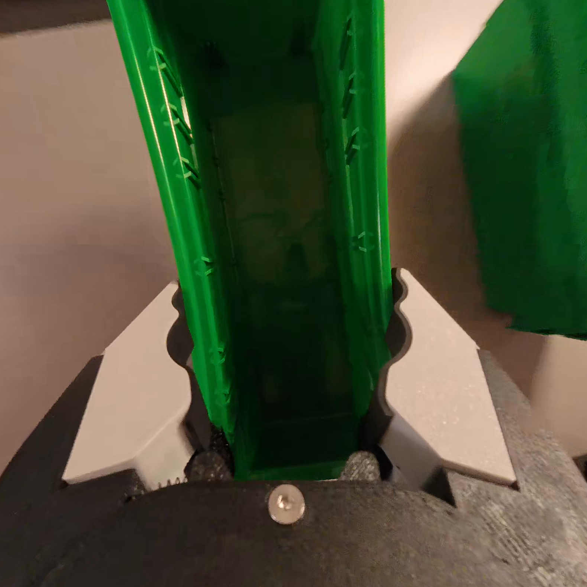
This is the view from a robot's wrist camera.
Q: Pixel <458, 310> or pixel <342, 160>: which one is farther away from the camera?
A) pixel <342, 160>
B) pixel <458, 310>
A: B
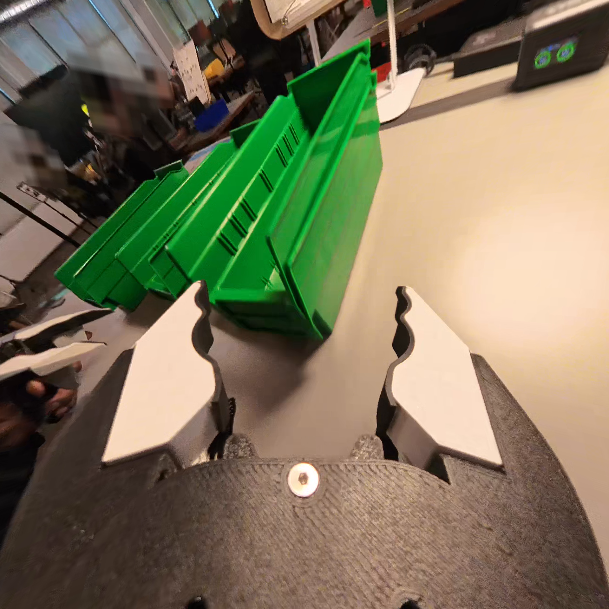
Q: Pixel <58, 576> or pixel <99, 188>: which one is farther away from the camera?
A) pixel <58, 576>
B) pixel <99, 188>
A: B
